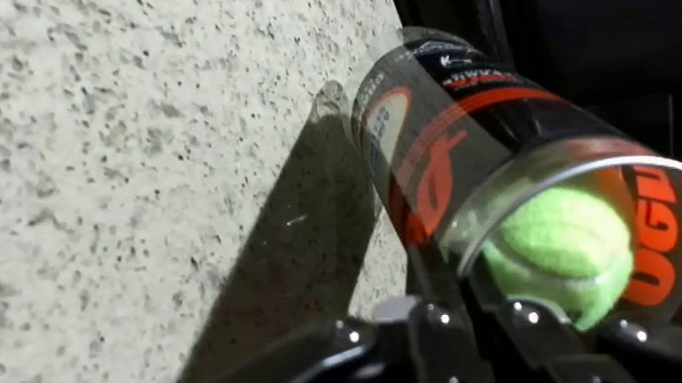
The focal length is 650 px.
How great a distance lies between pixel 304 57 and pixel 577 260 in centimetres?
20.5

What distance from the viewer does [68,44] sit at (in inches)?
8.28

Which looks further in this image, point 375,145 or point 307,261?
point 307,261

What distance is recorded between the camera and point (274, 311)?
0.948ft

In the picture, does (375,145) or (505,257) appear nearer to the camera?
(505,257)

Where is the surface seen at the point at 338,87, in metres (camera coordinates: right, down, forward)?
(-0.001, -0.059, 0.369)

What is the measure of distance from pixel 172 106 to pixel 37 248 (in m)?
0.08

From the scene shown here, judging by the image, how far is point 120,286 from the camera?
0.709 ft

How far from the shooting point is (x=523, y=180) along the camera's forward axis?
15.6 centimetres

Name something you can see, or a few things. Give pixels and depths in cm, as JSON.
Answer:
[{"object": "container", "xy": [460, 131], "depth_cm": 18.1}, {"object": "green tennis ball", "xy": [562, 246], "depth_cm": 17.4}]

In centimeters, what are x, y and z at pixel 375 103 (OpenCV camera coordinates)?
(1.2, -3.0, 22.6)

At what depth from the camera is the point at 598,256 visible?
17.6 centimetres

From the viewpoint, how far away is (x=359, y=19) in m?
0.40

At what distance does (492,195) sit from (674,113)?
2.211 feet

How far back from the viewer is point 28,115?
194mm

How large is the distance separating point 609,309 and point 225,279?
0.15m

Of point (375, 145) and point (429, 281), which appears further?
point (375, 145)

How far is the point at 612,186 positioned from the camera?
0.18m
